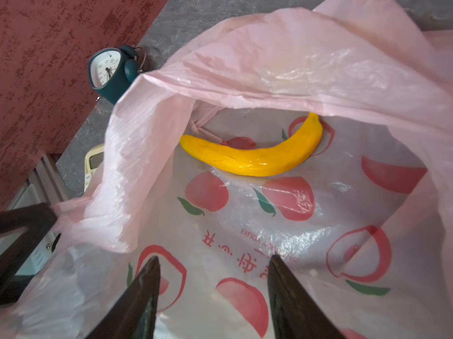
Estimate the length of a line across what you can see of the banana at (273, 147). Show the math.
True size ≈ 14.4 cm
Opposite edges: (200, 160), (321, 139)
Size in pixels = √((321 - 200)² + (160 - 139)²) = 123 px
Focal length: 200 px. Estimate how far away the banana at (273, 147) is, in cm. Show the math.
Depth = focal length × true size / size in pixels = 200 × 14.4 / 123 = 23.4 cm
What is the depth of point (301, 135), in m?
0.23
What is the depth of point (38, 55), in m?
0.37
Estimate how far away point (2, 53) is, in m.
0.34
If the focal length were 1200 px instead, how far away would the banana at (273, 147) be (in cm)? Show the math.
Depth = focal length × true size / size in pixels = 1200 × 14.4 / 123 = 140.5 cm
